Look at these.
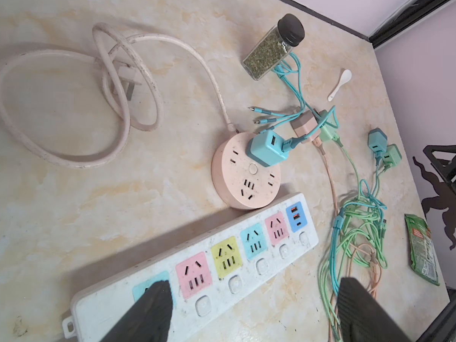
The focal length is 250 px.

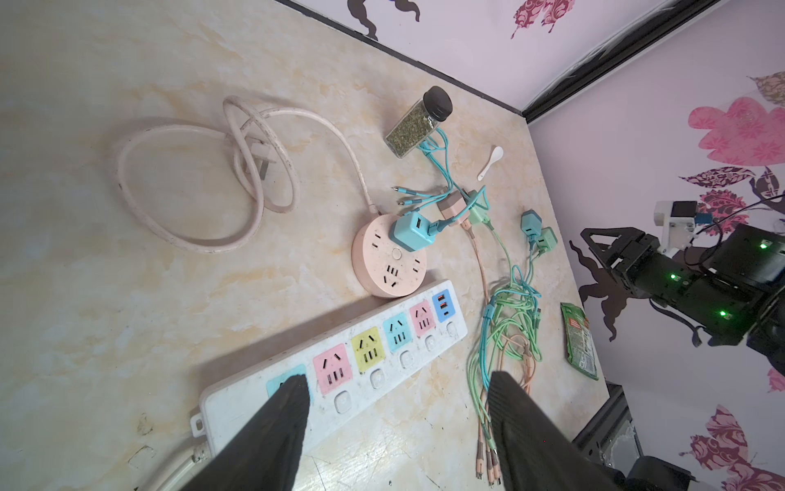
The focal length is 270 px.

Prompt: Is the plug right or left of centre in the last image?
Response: right

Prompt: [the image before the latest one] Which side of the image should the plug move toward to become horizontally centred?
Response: left

